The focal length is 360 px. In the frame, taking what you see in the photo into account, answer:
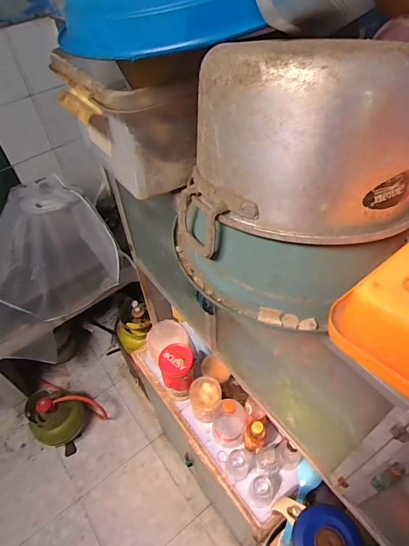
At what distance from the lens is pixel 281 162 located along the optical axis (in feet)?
1.008

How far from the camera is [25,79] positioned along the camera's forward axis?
4.733 feet

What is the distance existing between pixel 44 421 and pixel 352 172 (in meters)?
1.943

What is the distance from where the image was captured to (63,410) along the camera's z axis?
1816 mm

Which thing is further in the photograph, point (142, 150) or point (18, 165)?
point (18, 165)

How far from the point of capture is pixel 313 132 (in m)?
0.287

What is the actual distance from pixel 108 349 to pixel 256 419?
1414mm

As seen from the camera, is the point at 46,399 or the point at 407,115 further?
the point at 46,399

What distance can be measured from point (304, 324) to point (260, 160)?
172 mm

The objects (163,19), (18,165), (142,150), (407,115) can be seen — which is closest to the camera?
(407,115)

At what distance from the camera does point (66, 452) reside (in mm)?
1908

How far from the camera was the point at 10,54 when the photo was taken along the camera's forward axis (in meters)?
1.383

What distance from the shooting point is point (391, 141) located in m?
0.297

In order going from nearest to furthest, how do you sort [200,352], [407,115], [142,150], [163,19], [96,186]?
1. [407,115]
2. [163,19]
3. [142,150]
4. [200,352]
5. [96,186]

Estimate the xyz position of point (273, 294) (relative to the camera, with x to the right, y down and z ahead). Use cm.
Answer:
(7.1, 2.2, 37.1)

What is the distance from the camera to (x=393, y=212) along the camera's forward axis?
13.50 inches

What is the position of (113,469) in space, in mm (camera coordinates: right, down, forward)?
(-442, 951, 1738)

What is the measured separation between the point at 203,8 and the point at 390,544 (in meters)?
0.731

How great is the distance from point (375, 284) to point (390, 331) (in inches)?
1.50

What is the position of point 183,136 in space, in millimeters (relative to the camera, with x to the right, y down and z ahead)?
(-29, -184, 486)

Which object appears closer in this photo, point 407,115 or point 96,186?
point 407,115

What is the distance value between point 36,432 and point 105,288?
31.90 inches

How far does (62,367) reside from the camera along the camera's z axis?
7.996ft
